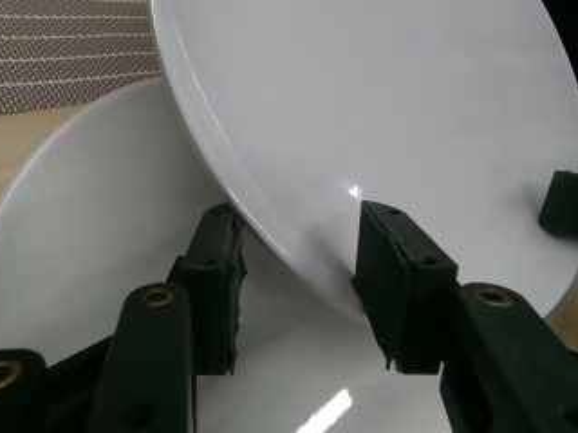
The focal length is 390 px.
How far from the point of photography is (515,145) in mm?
187

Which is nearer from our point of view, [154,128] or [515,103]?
[154,128]

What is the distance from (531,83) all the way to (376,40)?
87 millimetres

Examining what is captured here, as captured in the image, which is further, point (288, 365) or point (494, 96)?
point (494, 96)

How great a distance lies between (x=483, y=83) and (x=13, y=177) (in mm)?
194

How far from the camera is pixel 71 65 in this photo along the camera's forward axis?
6.23 inches

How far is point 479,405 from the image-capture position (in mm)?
63

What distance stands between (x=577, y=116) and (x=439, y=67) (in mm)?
72

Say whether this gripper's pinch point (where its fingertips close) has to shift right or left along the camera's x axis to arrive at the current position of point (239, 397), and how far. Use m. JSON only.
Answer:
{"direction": "left", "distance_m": 0.019}

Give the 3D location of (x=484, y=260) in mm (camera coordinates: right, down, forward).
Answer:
(71, 16, 146)

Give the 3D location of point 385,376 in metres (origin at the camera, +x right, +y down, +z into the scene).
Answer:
(0.036, 0.059, 0.147)

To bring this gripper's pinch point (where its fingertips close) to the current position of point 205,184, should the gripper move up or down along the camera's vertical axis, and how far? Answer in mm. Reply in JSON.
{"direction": "up", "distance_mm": 19}

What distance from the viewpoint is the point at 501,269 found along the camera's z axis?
0.145 metres

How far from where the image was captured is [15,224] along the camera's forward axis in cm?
9.6

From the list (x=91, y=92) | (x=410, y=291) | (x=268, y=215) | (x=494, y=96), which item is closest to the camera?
(x=410, y=291)

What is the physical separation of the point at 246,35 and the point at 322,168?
4.5 cm

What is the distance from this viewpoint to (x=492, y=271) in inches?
5.62

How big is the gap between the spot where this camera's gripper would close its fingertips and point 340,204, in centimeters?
1.6

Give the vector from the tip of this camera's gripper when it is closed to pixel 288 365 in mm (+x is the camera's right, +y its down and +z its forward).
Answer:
(-4, 42, 17)

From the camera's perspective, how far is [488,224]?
0.533ft

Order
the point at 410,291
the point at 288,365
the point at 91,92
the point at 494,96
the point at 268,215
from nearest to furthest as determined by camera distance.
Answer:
the point at 410,291 < the point at 268,215 < the point at 288,365 < the point at 91,92 < the point at 494,96

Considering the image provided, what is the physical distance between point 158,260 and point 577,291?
267mm

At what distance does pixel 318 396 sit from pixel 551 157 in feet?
0.498

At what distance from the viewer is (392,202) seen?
138mm

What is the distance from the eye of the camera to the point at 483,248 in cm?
15.1

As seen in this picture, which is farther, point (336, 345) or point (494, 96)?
point (494, 96)

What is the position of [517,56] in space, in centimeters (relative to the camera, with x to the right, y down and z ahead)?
(11.1, -7.8, 19.6)
